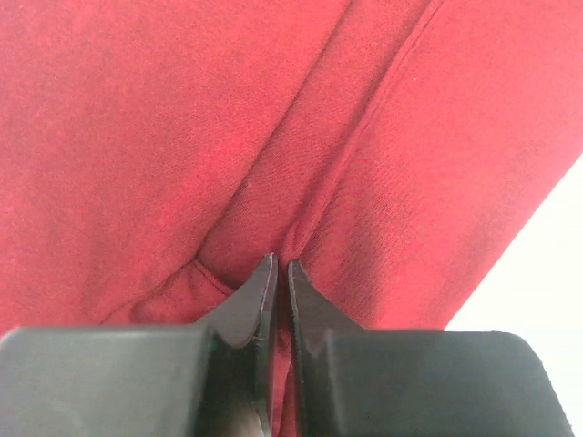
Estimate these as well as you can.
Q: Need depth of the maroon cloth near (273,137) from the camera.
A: 14.2 cm
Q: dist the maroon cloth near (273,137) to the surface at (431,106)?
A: 6.5 cm
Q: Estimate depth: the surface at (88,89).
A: 13.1 cm
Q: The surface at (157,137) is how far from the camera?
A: 13.7 cm
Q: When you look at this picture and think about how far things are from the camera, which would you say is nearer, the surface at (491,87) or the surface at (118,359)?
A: the surface at (118,359)
